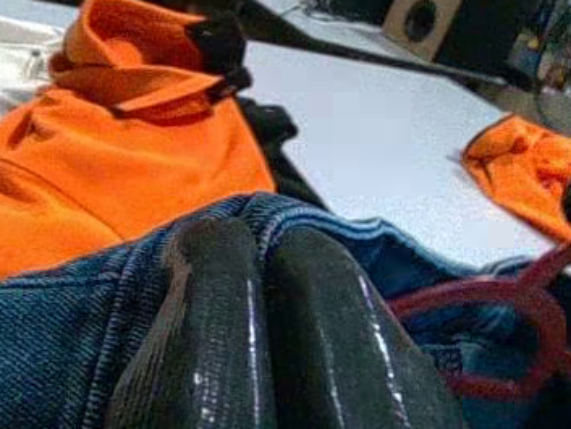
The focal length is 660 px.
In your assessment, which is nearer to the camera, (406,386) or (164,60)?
(406,386)

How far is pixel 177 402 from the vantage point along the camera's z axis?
5.1 cm

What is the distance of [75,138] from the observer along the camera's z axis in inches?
15.35

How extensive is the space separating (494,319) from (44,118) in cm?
35.0

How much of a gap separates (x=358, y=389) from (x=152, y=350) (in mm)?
18

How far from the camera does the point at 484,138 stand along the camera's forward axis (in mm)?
955

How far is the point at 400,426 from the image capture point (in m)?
0.052

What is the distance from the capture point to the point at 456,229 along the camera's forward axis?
781 millimetres

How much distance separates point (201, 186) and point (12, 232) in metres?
0.132

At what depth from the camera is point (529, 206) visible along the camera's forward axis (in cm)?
88.7

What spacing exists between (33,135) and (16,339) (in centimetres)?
33.4

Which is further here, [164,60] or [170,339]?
[164,60]

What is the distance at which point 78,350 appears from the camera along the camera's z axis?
9.2 cm

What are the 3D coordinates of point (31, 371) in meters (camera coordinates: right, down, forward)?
(-0.036, 0.023, 0.091)

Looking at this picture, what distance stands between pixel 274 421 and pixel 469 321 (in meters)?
0.076

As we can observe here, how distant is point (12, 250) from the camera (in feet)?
1.075

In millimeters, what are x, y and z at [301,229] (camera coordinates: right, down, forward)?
(2, 2, 81)

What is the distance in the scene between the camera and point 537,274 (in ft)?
0.378

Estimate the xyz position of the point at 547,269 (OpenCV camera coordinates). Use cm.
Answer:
(4.4, 0.9, 11.7)

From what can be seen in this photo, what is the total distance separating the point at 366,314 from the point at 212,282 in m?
0.015
